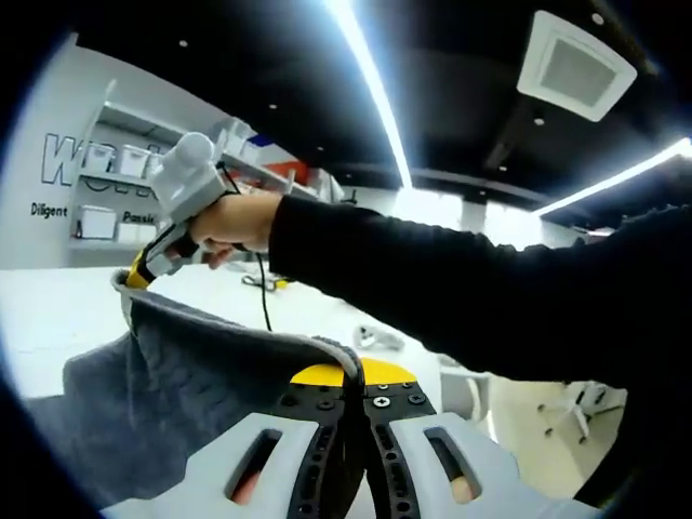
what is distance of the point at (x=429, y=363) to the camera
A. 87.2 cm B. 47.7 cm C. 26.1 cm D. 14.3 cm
B. 47.7 cm

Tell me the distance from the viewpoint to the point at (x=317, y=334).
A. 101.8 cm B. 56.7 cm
B. 56.7 cm

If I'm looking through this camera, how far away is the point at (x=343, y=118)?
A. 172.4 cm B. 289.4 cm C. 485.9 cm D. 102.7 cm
B. 289.4 cm

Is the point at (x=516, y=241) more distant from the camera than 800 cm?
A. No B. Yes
A. No

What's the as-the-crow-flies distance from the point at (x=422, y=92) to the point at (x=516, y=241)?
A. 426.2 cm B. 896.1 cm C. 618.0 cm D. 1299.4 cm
A. 426.2 cm

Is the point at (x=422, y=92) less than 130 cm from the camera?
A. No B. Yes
A. No

